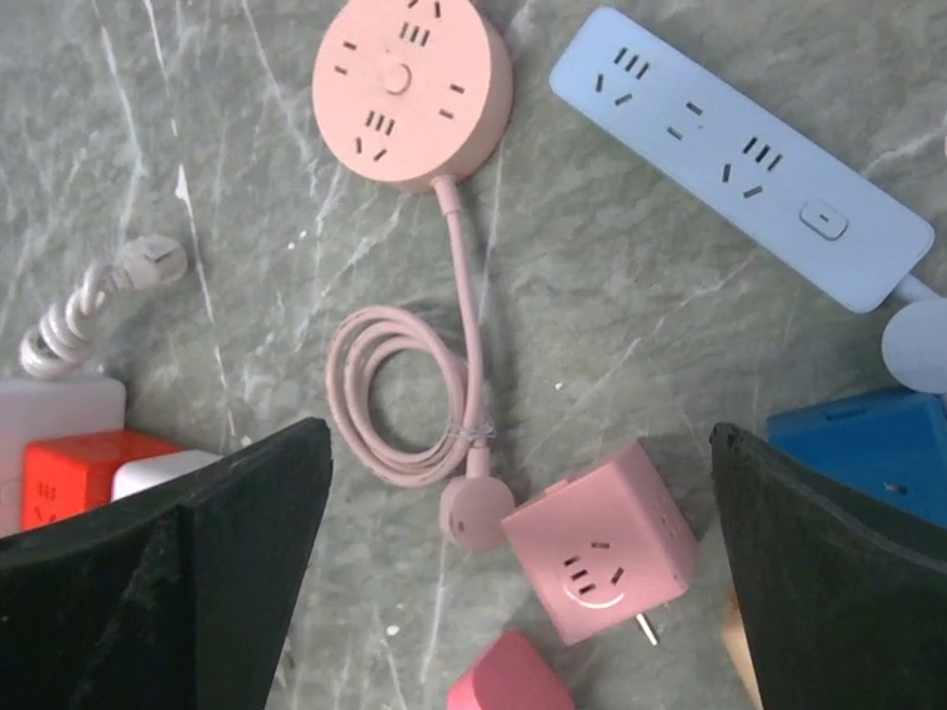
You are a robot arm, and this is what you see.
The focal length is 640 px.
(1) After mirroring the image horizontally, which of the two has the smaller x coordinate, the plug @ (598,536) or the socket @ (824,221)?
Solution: The socket
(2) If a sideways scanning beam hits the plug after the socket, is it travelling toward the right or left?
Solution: Left
